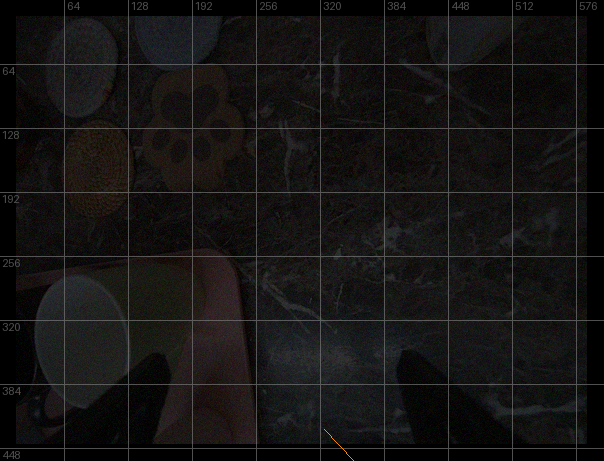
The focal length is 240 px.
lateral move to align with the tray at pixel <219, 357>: left: 6 cm
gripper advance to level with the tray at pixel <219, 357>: 10 cm
